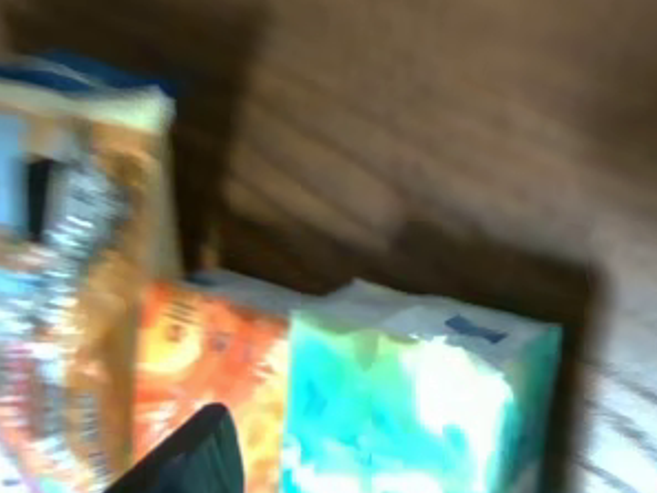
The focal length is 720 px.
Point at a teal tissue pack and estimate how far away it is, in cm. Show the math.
Position in the image: (421, 370)
Endpoints: (285, 434), (542, 452)
Size in the image = sqrt((542 - 285)^2 + (452 - 434)^2) = 258 px
Real size: about 5.1 cm
Depth = focal length * real size / size in the image = 720 * 5.1 / 258 = 14.2 cm
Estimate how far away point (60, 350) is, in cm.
17.5
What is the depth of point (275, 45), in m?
0.18
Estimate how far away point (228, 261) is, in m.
0.20
